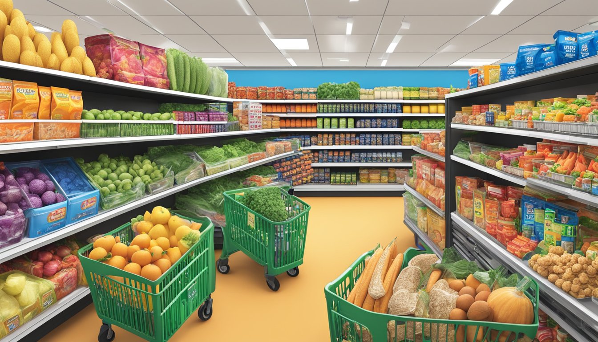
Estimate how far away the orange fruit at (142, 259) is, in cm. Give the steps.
Edge pixels: (131, 258), (151, 258)
Actual size ≈ 12.7 cm
Apparent size = 151 - 131 = 20 px
Focal length ≈ 360 px
Depth = focal length * actual size / apparent size = 360 * 12.7 / 20 = 228.6 cm
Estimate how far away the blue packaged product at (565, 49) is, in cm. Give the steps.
Edge pixels: (563, 30), (563, 64)
Actual size ≈ 18.4 cm
Apparent size = 64 - 30 = 34 px
Depth = focal length * actual size / apparent size = 360 * 18.4 / 34 = 194.8 cm
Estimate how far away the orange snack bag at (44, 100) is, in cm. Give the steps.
Edge pixels: (44, 86), (44, 119)
Actual size ≈ 21.5 cm
Apparent size = 119 - 86 = 33 px
Depth = focal length * actual size / apparent size = 360 * 21.5 / 33 = 234.5 cm
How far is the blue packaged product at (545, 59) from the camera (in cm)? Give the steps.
Edge pixels: (545, 45), (545, 69)
Actual size ≈ 14.1 cm
Apparent size = 69 - 45 = 24 px
Depth = focal length * actual size / apparent size = 360 * 14.1 / 24 = 211.5 cm
